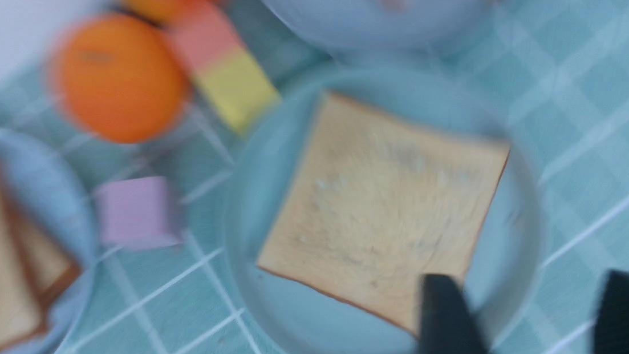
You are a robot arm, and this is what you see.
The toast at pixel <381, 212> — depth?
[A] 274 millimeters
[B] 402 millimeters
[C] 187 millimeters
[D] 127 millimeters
A

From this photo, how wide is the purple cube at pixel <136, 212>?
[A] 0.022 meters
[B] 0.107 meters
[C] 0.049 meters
C

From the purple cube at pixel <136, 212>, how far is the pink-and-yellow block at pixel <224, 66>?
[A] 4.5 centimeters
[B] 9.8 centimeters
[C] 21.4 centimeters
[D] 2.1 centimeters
B

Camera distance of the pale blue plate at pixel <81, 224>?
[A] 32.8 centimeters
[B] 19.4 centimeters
A

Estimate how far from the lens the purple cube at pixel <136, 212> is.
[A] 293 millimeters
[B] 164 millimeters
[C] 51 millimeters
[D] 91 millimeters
A

